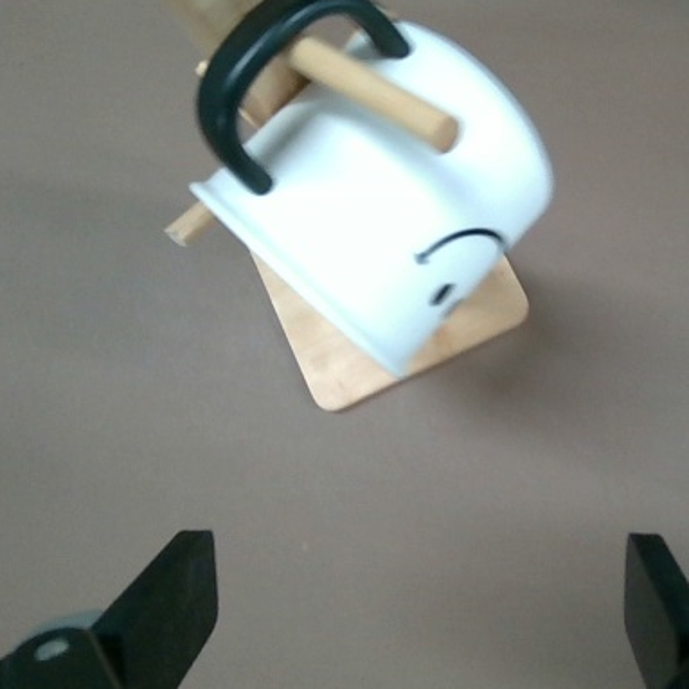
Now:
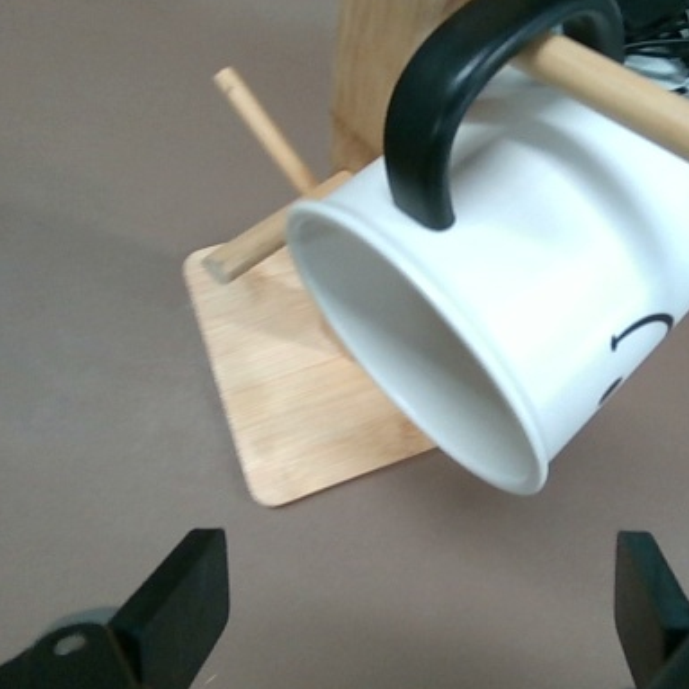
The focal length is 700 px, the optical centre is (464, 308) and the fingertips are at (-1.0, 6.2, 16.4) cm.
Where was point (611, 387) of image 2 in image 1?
[440, 292]
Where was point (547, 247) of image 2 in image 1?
[350, 193]
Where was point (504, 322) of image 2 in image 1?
[318, 255]
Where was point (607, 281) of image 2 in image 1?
[405, 210]
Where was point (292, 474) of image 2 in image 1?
[345, 383]
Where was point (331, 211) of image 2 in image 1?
[199, 191]
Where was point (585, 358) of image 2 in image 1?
[396, 276]
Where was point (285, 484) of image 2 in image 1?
[341, 392]
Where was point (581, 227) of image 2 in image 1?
[380, 172]
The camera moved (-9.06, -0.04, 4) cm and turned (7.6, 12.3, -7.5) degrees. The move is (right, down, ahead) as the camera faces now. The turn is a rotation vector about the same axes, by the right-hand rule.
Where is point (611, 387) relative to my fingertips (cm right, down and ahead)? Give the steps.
In image 1: (440, 292)
Lens distortion: small
Without the rotation = (440, 292) rotated by (-7.6, -12.3, 7.5) degrees = (282, 373)
Shift in x = 282 − 611 = -329 px
Pixels from centre = 282 − 464 = -182 px
Depth = (focal length × move right − pixels from centre × move ahead) / shift = (700 × (-9.06) − (-182) × 4) / (-329) = (-6342 − (-728)) / (-329) = -5614 / (-329) = 17.1 cm
Right of the camera = (x − centre x) × depth / focal length = (611 − 464) × 17.1 / 700 = 3.6 cm
Down from the camera = (y − centre y) × depth / focal length = (387 − 308) × 17.1 / 700 = 1.9 cm
From the fingertips = (right, down, depth) − fingertips = (3.6, 1.9, 17.1) − (-1.0, 6.2, 16.4) = (4.6, -4.3, 0.7) cm
Between the fingers? no
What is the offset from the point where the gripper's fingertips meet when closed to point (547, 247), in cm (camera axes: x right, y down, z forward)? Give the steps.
In image 1: (350, 193)
Lens distortion: small
Without the rotation = (350, 193) rotated by (-7.6, -12.3, 7.5) degrees = (202, 258)
Shift in x = 202 − 547 = -345 px
Pixels from centre = 202 − 464 = -262 px
Depth = (focal length × move right − pixels from centre × move ahead) / shift = (700 × (-9.06) − (-262) × 4) / (-345) = (-6342 − (-1048)) / (-345) = -5294 / (-345) = 15.3 cm
Right of the camera = (x − centre x) × depth / focal length = (547 − 464) × 15.3 / 700 = 1.8 cm
Down from the camera = (y − centre y) × depth / focal length = (247 − 308) × 15.3 / 700 = -1.3 cm
From the fingertips = (right, down, depth) − fingertips = (1.8, -1.3, 15.3) − (-1.0, 6.2, 16.4) = (2.8, -7.5, -1.1) cm
Between the fingers? no
